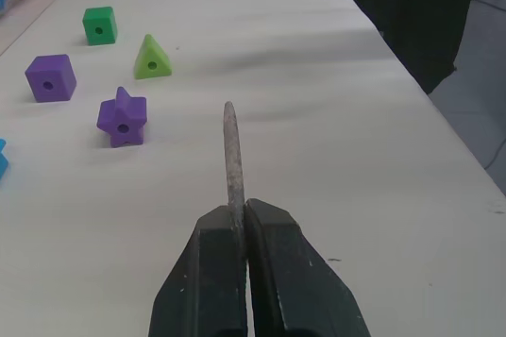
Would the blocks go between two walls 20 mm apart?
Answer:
no
